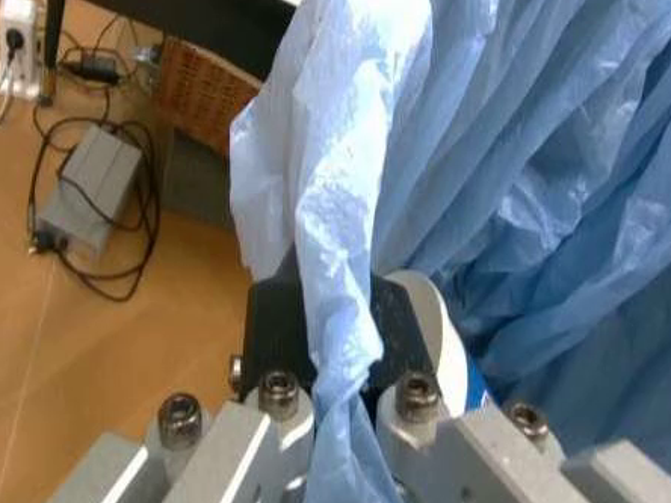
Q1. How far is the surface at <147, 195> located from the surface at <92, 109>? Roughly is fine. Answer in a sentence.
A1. A string stretched from the surface at <147, 195> to the surface at <92, 109> would measure 24 centimeters.

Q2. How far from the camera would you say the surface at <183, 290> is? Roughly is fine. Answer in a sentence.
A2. Seen from the camera, the surface at <183, 290> lies at a depth of 106 centimeters.

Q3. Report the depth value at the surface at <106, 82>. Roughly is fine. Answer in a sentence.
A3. The surface at <106, 82> appears at a camera distance of 126 centimeters.

